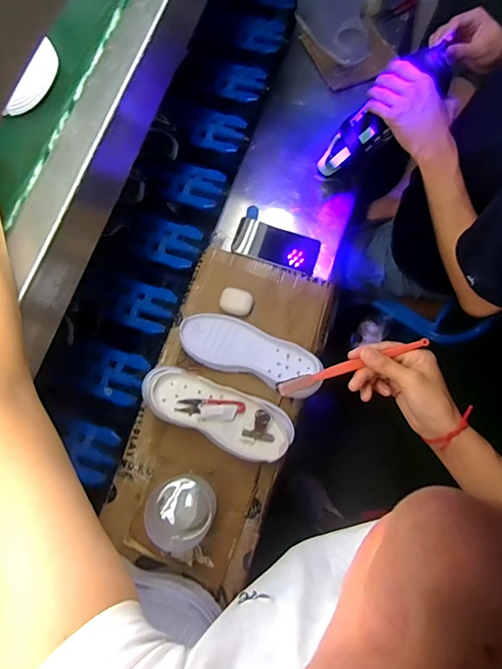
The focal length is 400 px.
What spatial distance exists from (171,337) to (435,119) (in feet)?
1.76

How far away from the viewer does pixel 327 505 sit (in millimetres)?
1297

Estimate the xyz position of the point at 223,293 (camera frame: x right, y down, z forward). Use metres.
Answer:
(-0.048, -0.074, 0.721)

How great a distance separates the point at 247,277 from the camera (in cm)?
74.7

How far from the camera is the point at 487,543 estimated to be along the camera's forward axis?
7.2 centimetres

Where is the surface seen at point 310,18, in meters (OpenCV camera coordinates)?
(0.129, -0.683, 0.875)

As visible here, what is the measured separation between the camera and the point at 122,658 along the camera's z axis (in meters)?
0.18

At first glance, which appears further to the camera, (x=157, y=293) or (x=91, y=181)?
(x=157, y=293)

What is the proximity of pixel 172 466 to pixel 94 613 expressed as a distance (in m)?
0.46

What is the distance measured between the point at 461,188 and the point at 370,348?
331 millimetres

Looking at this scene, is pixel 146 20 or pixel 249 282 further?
pixel 249 282

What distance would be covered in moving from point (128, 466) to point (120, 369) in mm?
179

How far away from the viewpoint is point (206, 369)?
69.3 cm

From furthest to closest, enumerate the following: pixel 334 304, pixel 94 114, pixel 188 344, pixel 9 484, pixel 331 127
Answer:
pixel 331 127, pixel 334 304, pixel 188 344, pixel 94 114, pixel 9 484

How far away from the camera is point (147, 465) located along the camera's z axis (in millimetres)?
673

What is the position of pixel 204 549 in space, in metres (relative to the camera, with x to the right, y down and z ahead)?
(-0.072, 0.335, 0.630)

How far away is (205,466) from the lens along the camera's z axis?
0.66m

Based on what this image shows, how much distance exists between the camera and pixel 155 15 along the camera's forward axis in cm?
42.3

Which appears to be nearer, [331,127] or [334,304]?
[334,304]

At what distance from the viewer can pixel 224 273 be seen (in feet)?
2.46

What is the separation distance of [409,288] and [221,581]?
69.6cm

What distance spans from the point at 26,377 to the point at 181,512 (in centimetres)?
39.0

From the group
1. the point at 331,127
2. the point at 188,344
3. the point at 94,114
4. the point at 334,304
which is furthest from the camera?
the point at 331,127
